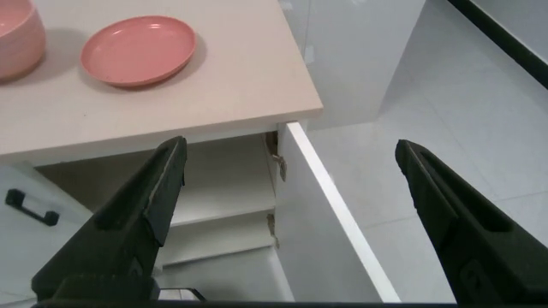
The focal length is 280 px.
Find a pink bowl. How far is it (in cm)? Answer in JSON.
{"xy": [21, 26], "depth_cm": 35.9}
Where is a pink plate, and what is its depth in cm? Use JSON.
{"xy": [139, 50], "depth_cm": 44.8}
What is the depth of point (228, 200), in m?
0.702
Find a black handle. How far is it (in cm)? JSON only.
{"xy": [15, 195], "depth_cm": 40.8}
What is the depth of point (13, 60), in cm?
37.3
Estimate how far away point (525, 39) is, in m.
1.573
